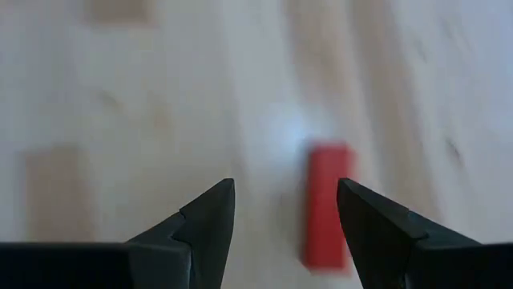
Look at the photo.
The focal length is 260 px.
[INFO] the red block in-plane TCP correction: 0.029 m to the right, 0.029 m down
